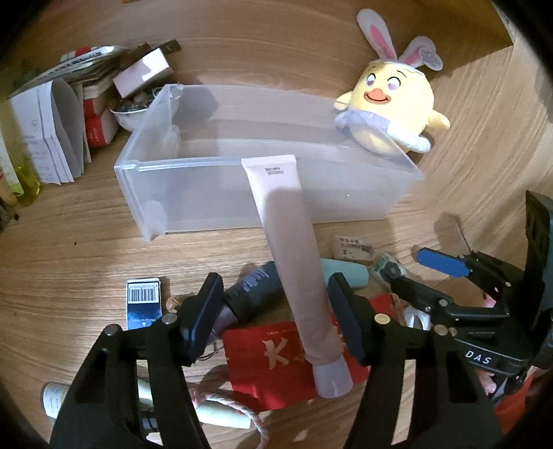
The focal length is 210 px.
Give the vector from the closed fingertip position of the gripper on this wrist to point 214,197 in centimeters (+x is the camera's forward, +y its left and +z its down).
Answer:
(0.9, 4.2, -5.2)

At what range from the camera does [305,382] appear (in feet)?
0.33

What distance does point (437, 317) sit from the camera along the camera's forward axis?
0.338 feet

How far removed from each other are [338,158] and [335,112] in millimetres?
69

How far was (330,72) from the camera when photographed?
1.013ft

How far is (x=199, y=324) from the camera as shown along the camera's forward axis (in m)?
0.07

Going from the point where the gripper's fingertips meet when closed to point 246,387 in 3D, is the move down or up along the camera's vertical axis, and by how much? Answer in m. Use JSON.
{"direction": "down", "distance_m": 0.056}

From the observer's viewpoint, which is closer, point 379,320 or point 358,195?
point 379,320

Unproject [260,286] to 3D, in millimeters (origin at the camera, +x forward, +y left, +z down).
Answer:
(128, 10, 39)

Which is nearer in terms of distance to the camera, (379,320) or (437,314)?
(379,320)

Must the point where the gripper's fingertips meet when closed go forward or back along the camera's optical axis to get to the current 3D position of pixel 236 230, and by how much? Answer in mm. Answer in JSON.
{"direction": "forward", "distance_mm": 50}

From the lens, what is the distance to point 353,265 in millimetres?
167

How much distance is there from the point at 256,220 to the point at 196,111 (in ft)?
0.54

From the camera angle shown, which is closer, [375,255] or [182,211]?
[182,211]

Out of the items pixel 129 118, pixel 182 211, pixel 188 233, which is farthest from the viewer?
pixel 129 118

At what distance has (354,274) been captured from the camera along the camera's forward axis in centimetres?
16.2

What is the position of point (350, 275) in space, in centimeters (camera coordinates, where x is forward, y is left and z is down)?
(16.1, -6.0, 4.2)

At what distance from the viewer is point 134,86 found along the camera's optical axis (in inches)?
7.00

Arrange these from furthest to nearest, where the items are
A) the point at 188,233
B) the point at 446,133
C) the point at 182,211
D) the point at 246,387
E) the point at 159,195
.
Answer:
the point at 446,133
the point at 188,233
the point at 182,211
the point at 159,195
the point at 246,387

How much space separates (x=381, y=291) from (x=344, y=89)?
37.4 cm

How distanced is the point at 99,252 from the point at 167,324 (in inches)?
5.00

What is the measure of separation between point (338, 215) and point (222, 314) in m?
0.14

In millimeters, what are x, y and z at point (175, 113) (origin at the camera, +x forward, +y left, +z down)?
(213, 123, -135)

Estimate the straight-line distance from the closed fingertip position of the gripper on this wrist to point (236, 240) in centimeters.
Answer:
5.9

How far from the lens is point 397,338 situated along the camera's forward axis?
5.9 centimetres

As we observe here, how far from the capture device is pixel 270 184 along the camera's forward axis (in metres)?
0.11

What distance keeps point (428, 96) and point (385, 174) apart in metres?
0.23
